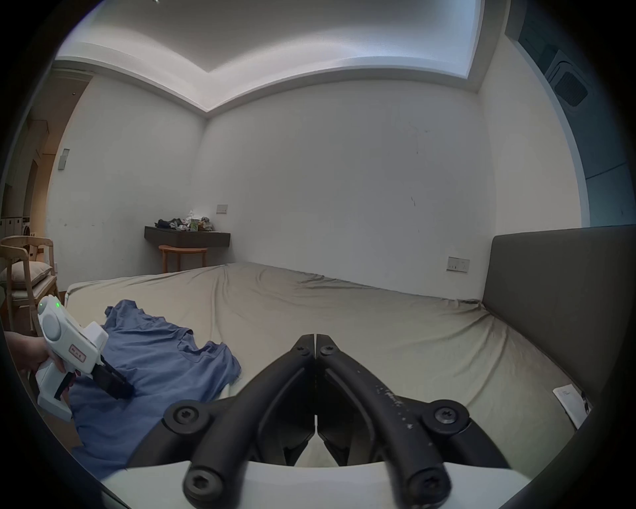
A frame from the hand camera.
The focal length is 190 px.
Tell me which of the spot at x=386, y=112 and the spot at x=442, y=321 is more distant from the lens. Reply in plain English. The spot at x=386, y=112 is further.
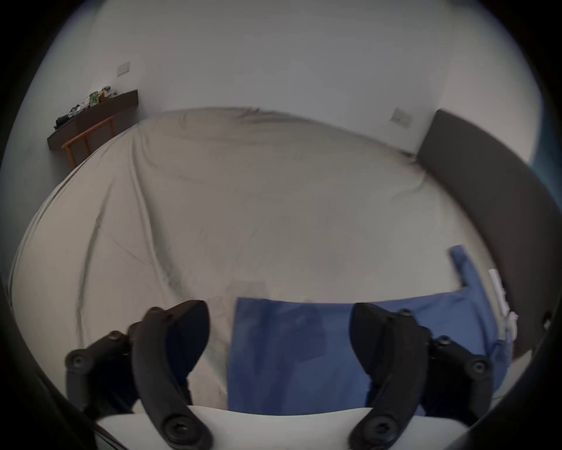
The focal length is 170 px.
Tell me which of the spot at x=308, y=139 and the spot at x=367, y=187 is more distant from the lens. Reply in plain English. The spot at x=308, y=139 is further.
